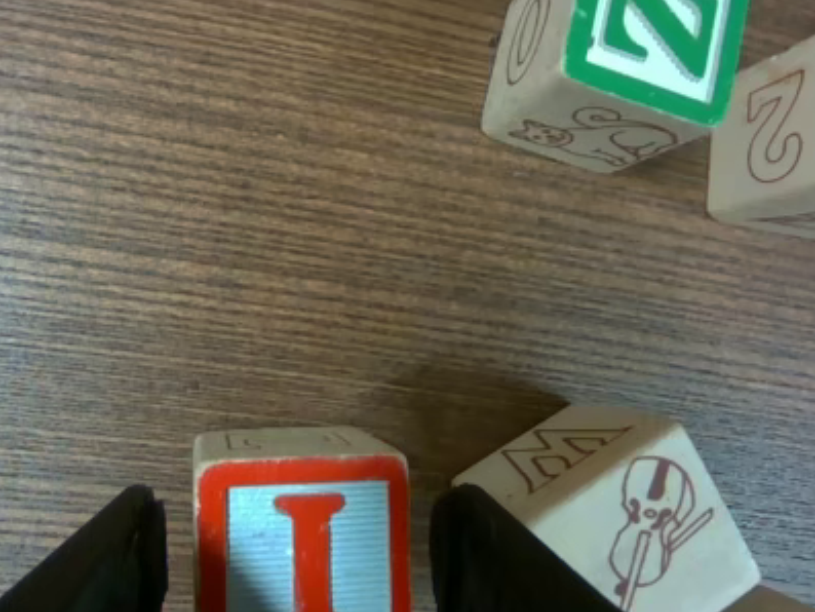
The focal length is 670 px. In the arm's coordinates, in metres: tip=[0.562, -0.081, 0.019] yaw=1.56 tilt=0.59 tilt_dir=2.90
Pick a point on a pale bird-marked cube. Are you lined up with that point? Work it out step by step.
Pale bird-marked cube: at (602, 481)
Spot straight below the gripper: (304, 521)
Offset right in the picture ≈ 0.045 m
Offset up in the picture ≈ 0.005 m
Picture right, in the arm's axes = (cos(yaw), sin(yaw)) = (cos(1.56), sin(1.56)) = (0.011, 1.000)
Picture up, in the arm's axes = (-sin(yaw), cos(yaw)) = (-1.000, 0.011)
Move = offset right × picture right + offset up × picture up = 0.045 × (0.011, 1.000) + 0.005 × (-1.000, 0.011) = (-0.005, 0.045) m
New position = tip + move = (0.562, -0.081) + (-0.005, 0.045) = (0.557, -0.036) m
Distance to move = √((-0.005)² + 0.045²) = 0.045 m
Lined up (within 0.02 m)? 0.045 ≥ 0.02, so no
